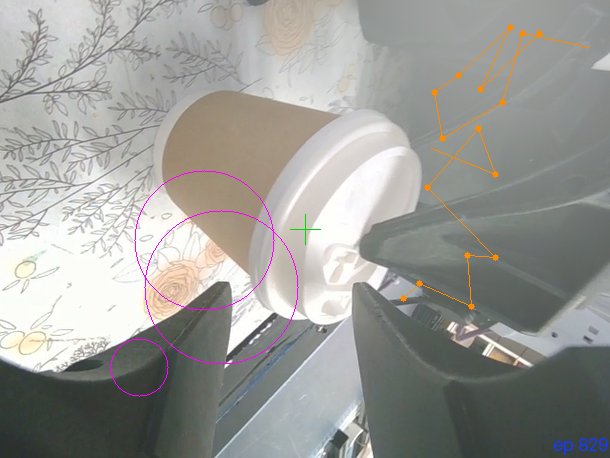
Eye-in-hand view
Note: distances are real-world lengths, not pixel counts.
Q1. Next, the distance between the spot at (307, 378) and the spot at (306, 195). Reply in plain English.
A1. Measured in 3D, the distance from the spot at (307, 378) to the spot at (306, 195) is 0.421m.

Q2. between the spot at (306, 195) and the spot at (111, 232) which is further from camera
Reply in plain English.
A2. Of the spot at (306, 195) and the spot at (111, 232), the more distant from the viewpoint is the spot at (111, 232).

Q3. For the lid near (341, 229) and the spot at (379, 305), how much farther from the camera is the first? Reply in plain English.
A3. Compared with the spot at (379, 305), the lid near (341, 229) is farther from the lens by 0.032m.

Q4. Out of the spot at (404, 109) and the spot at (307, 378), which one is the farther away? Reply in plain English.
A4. Between the spot at (404, 109) and the spot at (307, 378), the object deeper in the scene is the spot at (307, 378).

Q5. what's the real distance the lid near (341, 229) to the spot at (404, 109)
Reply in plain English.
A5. The estimated distance from the spot at (404, 109) to the lid near (341, 229) is 0.269m.

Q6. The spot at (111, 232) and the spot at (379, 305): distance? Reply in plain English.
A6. Between the spot at (111, 232) and the spot at (379, 305), the distance is 0.142m.

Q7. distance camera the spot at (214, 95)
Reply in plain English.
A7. From where the picture was taken, the spot at (214, 95) is about 0.195m away.

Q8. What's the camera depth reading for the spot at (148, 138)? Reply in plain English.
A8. From the viewpoint of this photo, the spot at (148, 138) is 0.189m away.

